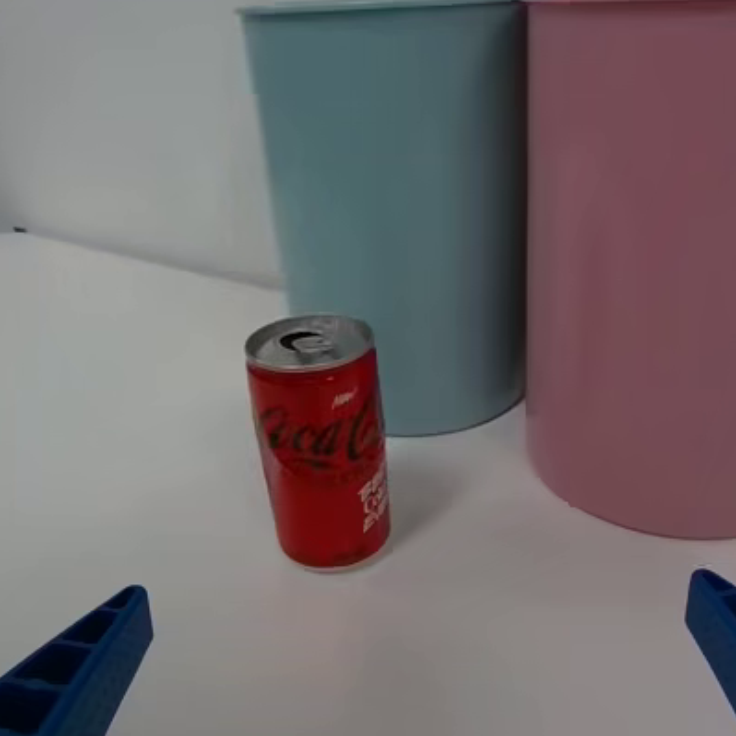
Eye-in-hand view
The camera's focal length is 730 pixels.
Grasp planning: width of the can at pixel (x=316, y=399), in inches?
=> about 2.0 in
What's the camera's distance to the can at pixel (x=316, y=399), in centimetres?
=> about 27.6 cm
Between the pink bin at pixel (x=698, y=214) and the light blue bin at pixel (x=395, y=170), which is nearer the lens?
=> the pink bin
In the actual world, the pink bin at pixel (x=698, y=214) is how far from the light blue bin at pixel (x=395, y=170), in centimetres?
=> about 14.4 cm
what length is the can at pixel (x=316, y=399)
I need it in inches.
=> about 4.3 in
